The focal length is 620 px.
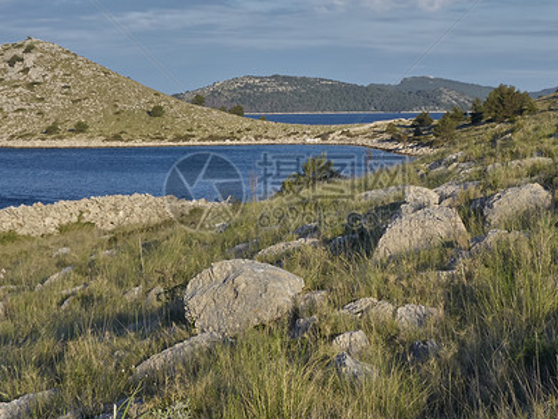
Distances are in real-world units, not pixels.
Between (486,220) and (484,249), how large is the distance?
5.03 ft

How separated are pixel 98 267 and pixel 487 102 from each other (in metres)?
50.3

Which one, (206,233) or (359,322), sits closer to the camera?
(359,322)

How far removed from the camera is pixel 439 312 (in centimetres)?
487

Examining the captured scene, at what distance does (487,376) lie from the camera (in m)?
3.74

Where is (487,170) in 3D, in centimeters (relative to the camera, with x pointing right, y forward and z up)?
(350, 1029, 65)

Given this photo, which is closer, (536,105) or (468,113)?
(536,105)

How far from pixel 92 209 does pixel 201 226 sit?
10905 millimetres

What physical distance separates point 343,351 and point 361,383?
0.66 meters

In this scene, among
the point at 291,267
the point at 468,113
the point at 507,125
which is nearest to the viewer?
the point at 291,267

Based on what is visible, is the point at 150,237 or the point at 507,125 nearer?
the point at 150,237

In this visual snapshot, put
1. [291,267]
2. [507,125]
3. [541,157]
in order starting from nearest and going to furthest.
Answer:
[291,267] → [541,157] → [507,125]

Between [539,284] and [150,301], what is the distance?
455cm

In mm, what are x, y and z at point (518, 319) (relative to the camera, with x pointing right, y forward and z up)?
(1704, 4400, -780)

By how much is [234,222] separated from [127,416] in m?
9.02

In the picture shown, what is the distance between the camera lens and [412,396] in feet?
11.9

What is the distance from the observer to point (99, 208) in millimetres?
24256

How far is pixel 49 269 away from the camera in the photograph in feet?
41.8

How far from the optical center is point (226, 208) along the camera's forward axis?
16947mm

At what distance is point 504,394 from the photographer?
3365 mm

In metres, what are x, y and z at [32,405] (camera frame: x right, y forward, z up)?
(-1.82, 4.64, -1.45)

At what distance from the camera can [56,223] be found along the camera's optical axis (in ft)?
73.9

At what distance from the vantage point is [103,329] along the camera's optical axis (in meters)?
6.77
